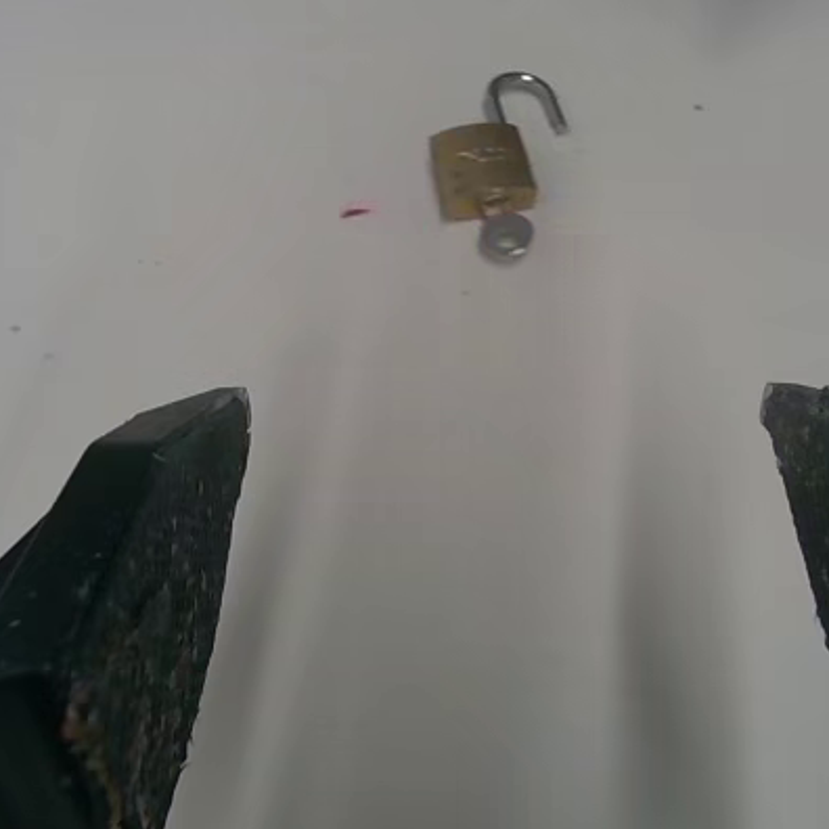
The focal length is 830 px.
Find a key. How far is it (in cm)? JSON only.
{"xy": [503, 237], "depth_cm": 20.2}
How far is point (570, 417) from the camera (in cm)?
17.6
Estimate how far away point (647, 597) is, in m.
0.155
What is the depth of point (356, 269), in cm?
20.1
